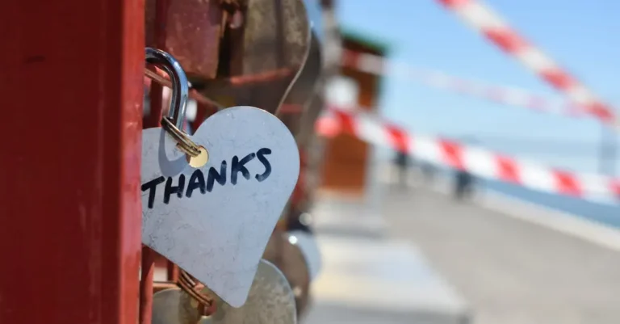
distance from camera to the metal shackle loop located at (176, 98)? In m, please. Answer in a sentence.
The metal shackle loop located at (176, 98) is at a depth of 0.390 meters.

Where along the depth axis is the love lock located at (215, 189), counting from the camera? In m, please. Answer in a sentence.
In camera coordinates, the love lock located at (215, 189) has a depth of 0.389 meters.

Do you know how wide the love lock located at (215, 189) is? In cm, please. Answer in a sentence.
Width-wise, the love lock located at (215, 189) comes in at 6.4 centimeters.

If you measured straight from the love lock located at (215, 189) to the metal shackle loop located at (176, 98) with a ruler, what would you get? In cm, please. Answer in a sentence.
In the real scene, the love lock located at (215, 189) and the metal shackle loop located at (176, 98) are separated by 4.1 centimeters, point to point.

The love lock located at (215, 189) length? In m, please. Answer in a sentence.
In real life, the love lock located at (215, 189) is about 0.106 meters long.

